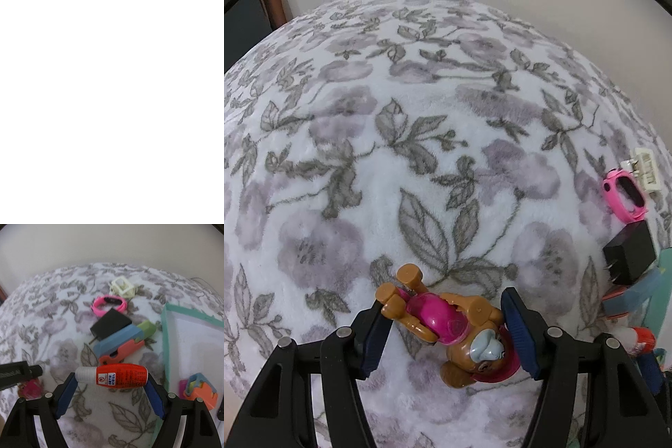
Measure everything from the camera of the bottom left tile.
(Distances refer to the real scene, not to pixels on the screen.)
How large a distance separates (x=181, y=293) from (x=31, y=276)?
2.622 ft

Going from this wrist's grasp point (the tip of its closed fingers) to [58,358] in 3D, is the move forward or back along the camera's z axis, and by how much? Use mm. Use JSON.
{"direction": "forward", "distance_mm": 33}

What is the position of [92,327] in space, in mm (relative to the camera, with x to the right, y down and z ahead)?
(-28, -12, 155)

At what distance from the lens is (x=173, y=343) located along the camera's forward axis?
15.3 centimetres

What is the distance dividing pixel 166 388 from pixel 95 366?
0.333ft

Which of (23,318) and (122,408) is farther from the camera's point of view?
(23,318)

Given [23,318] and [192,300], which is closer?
[192,300]

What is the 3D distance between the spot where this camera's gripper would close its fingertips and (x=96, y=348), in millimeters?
36

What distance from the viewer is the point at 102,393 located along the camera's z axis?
12.7cm

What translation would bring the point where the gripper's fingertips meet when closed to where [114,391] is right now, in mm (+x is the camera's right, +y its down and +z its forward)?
(7, 26, 2)

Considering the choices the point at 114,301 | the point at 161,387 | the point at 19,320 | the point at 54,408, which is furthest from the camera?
the point at 19,320

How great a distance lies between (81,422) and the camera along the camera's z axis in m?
0.105

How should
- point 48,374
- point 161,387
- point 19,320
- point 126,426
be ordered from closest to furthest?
1. point 161,387
2. point 126,426
3. point 48,374
4. point 19,320

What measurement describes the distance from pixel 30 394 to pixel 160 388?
16.5 centimetres

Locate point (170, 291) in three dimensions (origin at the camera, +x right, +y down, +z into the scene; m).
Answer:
(0.150, -0.118, 0.227)

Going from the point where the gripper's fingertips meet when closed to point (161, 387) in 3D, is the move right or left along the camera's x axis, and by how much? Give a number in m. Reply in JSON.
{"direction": "right", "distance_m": 0.047}

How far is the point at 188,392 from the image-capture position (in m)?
0.094

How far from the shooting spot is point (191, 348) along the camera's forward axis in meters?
0.144

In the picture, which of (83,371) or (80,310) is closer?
(83,371)

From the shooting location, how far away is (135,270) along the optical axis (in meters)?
0.294

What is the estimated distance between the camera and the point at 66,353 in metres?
0.162

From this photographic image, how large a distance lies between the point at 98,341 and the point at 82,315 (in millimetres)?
71

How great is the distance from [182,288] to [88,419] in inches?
14.63

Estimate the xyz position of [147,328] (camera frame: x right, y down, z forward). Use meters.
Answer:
(0.050, -0.012, 0.145)

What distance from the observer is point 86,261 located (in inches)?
15.07

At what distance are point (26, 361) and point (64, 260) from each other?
1.737ft

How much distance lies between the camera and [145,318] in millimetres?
187
